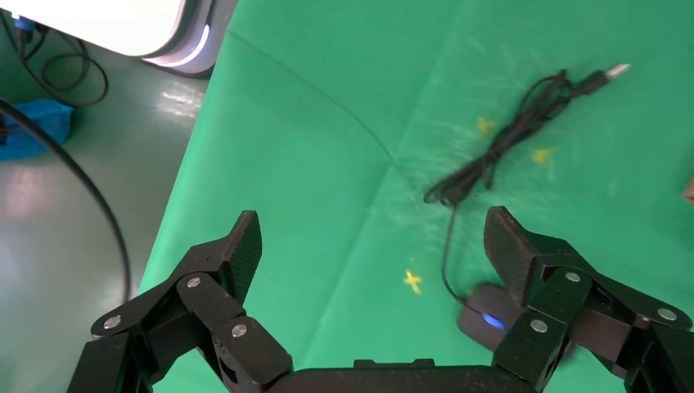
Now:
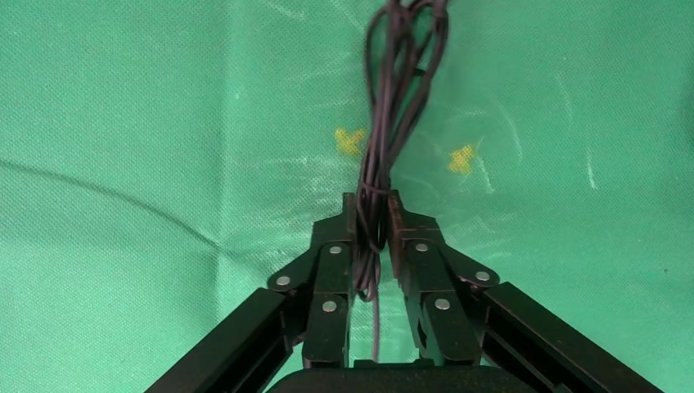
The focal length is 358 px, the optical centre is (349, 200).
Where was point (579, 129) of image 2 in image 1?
[613, 159]
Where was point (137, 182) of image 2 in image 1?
[366, 111]
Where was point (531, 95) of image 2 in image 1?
[592, 131]
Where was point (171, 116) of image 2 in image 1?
[397, 81]
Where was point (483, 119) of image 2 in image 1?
[560, 135]
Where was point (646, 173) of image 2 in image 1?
[646, 199]
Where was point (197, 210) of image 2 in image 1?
[390, 136]
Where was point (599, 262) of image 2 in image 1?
[600, 245]
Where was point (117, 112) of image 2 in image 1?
[371, 71]
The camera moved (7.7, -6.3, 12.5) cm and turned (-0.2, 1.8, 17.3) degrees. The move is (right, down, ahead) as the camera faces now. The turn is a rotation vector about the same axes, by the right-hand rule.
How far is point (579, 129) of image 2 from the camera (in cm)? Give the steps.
Same point in image 1: (613, 159)
Lens distortion: small
With the camera's turn undone = (613, 159) rotated by (0.2, -1.8, -17.3) degrees = (573, 85)
Disparity in y = 85 - 129 = -44 px
Pixels from centre = 85 - 200 = -115 px
Depth = (focal length * move down - pixels from centre * move ahead) / disparity = (358 * (-6.3) - (-115) * 12.5) / (-44) = (-2255.4 - (-1437.5)) / (-44) = -817.9 / (-44) = 18.6 cm
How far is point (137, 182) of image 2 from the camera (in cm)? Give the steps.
Same point in image 1: (366, 111)
Lens distortion: small
With the camera's turn undone = (366, 111) rotated by (0.2, -1.8, -17.3) degrees = (327, 110)
Disparity in x = 327 - 137 = 190 px
Pixels from centre = 327 - 349 = -22 px
Depth = (focal length * move right - pixels from centre * move ahead) / disparity = (358 * 7.7 - (-22) * 12.5) / 190 = (2756.6 - (-275)) / 190 = 3031.6 / 190 = 16.0 cm
